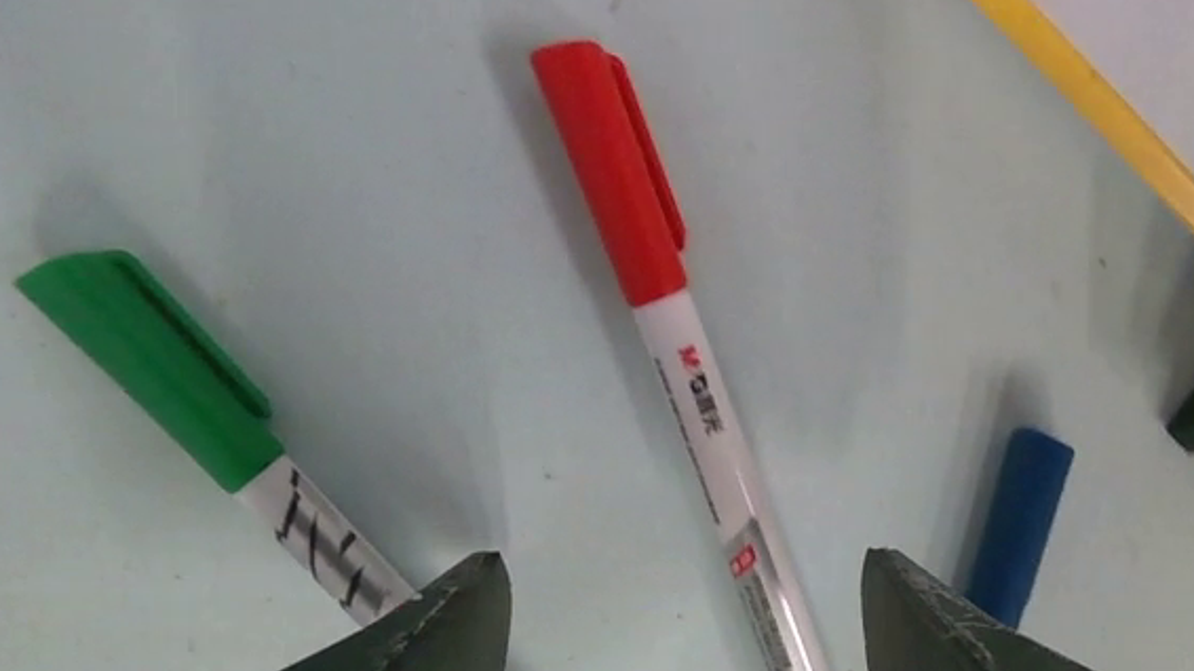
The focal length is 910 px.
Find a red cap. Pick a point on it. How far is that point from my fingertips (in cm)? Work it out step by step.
Where the fingertips would meet: at (682, 575), depth: about 14.9 cm
Red cap: at (583, 77), depth: about 13.8 cm
Ahead = object depth - fingertip depth = 13.8 - 14.9 = -1.1 cm
Right of the fingertips: about -1.5 cm
Down from the fingertips: about -7.7 cm
Distance = sqrt(ahead^2 + right^2 + down^2) = sqrt((-1.1)^2 + (-1.5)^2 + (-7.7)^2) = 7.9 cm
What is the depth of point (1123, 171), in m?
0.171
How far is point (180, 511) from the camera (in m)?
0.145
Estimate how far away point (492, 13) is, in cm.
14.3
